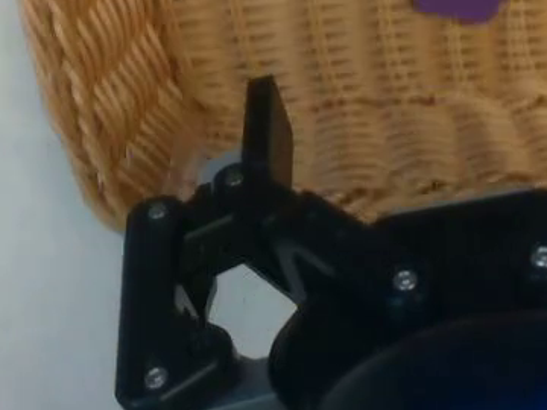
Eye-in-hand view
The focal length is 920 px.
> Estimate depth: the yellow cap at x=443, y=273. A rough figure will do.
I don't see the yellow cap anywhere in the frame.
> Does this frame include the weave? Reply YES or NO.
YES.
